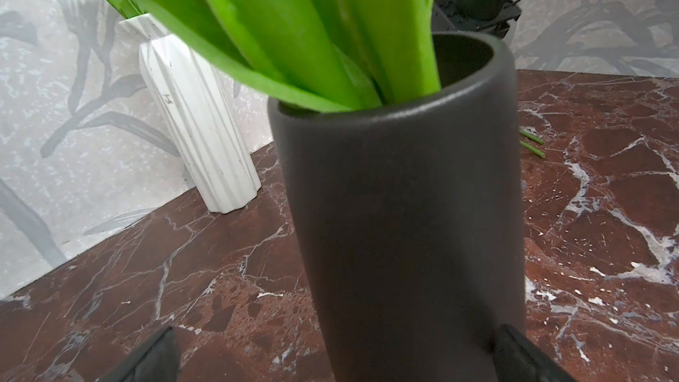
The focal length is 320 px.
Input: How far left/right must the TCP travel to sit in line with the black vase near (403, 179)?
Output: right 1.5 centimetres
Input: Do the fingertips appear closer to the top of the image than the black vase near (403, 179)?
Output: no
